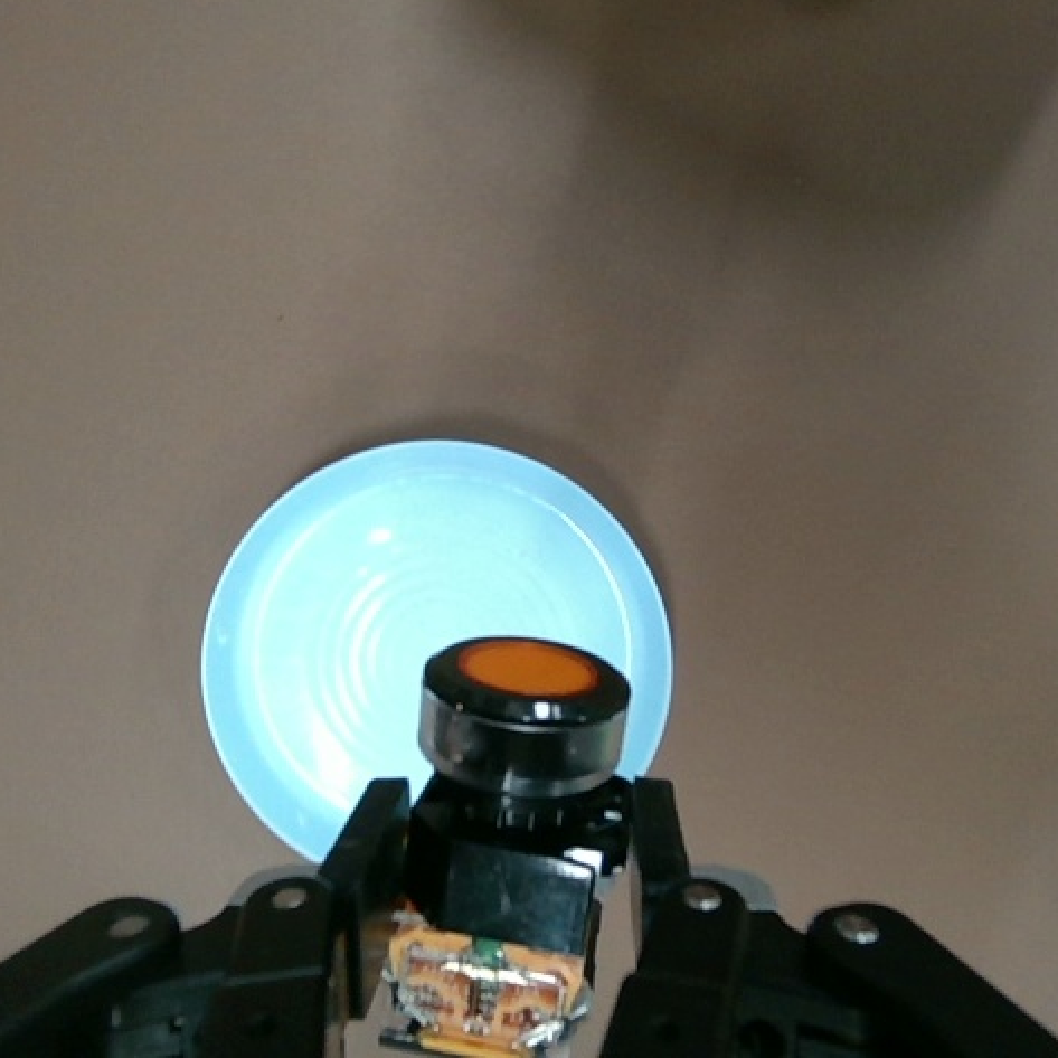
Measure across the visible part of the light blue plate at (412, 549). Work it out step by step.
Actual size ≈ 18.2 cm
Edges: (205, 690), (648, 574)
Apparent size = √((648 − 205)² + (690 − 574)²) = 458 px
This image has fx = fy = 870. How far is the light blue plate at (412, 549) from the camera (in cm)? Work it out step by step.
Distance from the camera = focal length × actual size / apparent size = 870 × 18.2 / 458 = 34.6 cm
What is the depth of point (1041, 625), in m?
0.389
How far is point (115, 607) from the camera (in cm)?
34.7
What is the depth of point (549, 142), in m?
0.342
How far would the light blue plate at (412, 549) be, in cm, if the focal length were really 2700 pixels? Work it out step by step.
Distance from the camera = focal length × actual size / apparent size = 2700 × 18.2 / 458 = 107.3 cm
